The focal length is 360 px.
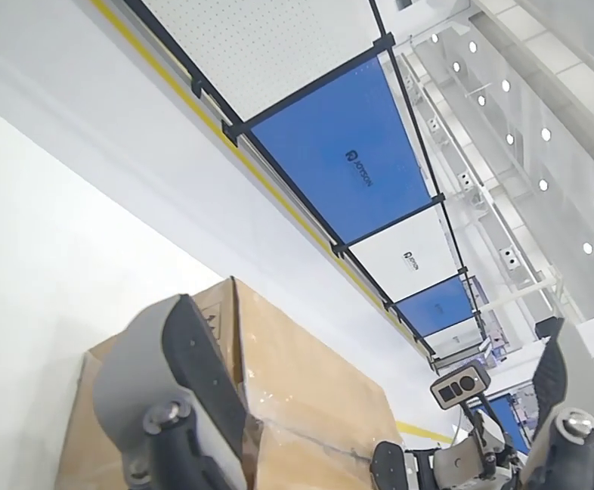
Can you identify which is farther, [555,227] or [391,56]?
[555,227]

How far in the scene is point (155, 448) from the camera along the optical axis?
7.1cm

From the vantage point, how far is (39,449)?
10.90 inches

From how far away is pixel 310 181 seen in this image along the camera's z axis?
2.93m

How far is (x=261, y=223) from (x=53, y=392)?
2.11 meters

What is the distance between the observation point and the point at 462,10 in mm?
6484

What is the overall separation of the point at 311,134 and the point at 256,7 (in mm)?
779

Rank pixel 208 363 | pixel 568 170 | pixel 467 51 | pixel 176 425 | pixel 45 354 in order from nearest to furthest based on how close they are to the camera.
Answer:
pixel 176 425, pixel 208 363, pixel 45 354, pixel 568 170, pixel 467 51

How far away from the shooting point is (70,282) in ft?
1.24

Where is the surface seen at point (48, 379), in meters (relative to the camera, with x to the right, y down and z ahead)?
(-0.198, 0.108, 0.311)

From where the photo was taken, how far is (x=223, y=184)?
7.182ft

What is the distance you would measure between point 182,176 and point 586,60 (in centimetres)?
593.6

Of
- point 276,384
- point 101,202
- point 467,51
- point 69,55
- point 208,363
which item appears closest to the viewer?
point 208,363

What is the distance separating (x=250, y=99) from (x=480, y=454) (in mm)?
2452

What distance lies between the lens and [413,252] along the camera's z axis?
373.3 centimetres

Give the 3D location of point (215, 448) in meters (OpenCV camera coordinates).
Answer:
(-0.019, 0.045, 0.079)

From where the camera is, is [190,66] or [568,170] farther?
[568,170]

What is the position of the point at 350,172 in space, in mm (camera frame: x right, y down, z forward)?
(420, -563, 2921)

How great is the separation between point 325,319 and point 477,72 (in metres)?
6.28

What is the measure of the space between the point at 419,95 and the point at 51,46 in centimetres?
639.1

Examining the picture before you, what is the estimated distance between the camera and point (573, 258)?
5609mm

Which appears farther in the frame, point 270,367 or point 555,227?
point 555,227

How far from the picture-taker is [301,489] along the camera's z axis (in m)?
0.23
